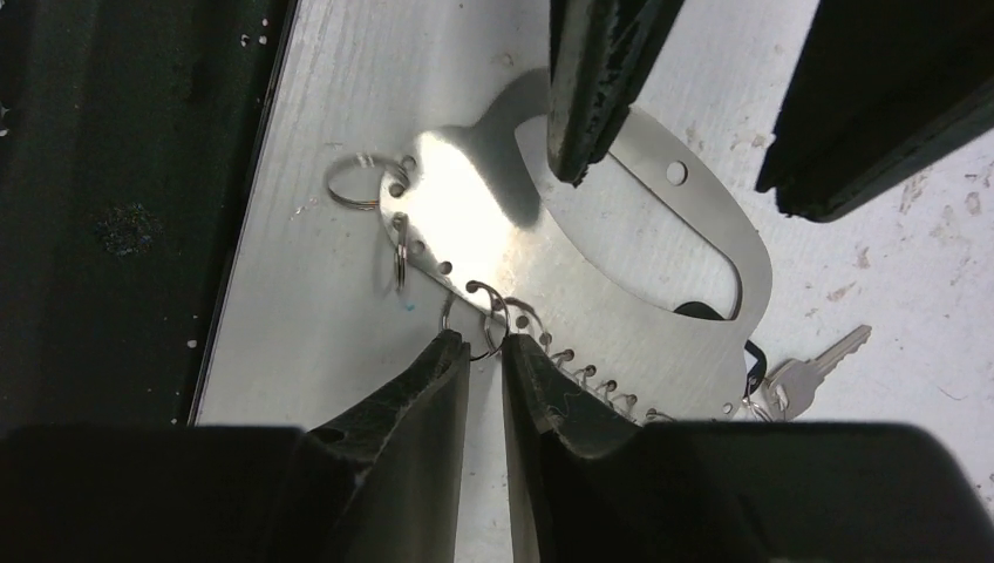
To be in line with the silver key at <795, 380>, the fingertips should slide 12 centimeters to the right.
